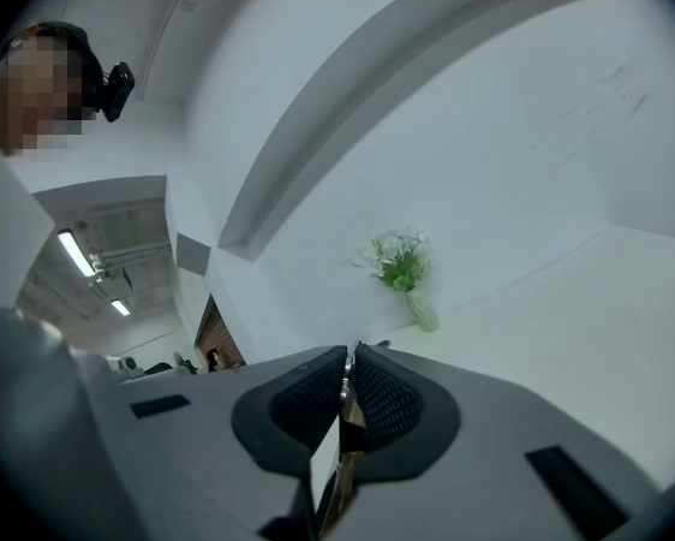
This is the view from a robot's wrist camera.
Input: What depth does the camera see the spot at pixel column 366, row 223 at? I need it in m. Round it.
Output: Somewhere near 0.54 meters.
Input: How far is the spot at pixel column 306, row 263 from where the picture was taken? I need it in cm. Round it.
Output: I'd say 75 centimeters.
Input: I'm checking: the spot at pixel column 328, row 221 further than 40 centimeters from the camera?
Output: yes
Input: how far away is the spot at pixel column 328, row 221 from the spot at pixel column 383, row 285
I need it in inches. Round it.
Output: Roughly 11 inches.
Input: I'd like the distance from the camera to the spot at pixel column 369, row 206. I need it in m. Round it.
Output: It's roughly 0.52 meters from the lens.
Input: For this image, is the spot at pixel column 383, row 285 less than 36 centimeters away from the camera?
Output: no
